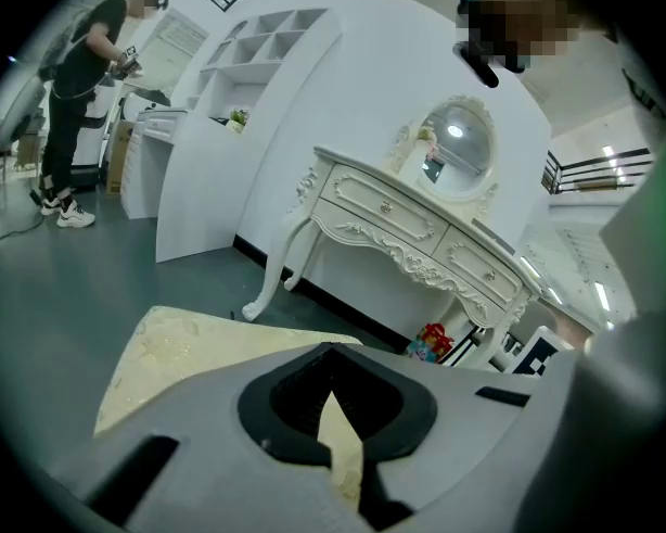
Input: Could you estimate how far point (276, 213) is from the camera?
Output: It's about 99.4 cm away.
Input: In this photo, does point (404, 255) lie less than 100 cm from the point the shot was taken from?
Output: Yes.
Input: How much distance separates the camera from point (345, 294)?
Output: Around 102.3 cm.
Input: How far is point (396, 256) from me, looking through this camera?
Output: 48.6 cm from the camera.
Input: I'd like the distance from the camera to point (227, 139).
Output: Estimated at 61.6 cm.
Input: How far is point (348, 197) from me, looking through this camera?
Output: Depth: 45.4 cm.
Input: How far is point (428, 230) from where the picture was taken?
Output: Maybe 44.7 cm.
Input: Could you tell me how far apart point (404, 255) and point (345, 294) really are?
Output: Roughly 60.0 cm in a straight line.
